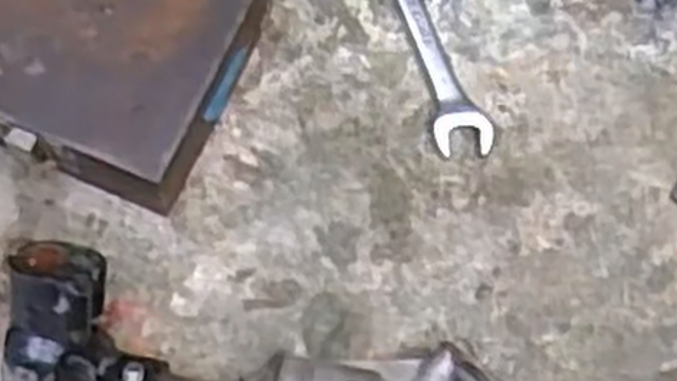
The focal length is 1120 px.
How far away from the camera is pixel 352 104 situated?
53.2cm

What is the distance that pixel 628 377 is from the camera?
50.0 centimetres

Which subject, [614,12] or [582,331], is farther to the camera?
[614,12]

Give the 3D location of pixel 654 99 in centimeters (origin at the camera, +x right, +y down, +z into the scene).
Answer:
(15.4, -4.4, 53.8)

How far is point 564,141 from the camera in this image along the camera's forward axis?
1.726 ft

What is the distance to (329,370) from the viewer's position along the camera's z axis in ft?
1.47

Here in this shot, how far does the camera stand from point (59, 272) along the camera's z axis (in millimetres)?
434

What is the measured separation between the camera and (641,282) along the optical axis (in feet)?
1.67

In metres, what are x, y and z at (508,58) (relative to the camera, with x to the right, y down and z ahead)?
(0.082, -0.064, 0.539)

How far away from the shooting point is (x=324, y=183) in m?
0.52

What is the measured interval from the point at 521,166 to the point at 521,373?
0.315ft

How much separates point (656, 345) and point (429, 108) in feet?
0.50

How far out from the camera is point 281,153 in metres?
0.52

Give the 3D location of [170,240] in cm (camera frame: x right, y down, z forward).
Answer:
(-7.5, 2.2, 50.8)

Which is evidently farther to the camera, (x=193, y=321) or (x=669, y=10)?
(x=669, y=10)

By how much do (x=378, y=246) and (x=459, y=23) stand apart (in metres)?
0.12

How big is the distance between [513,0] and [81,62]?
0.21 meters

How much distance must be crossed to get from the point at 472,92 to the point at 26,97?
203 mm

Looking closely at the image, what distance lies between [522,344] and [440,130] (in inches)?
4.14

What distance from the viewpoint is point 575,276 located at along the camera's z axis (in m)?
0.51
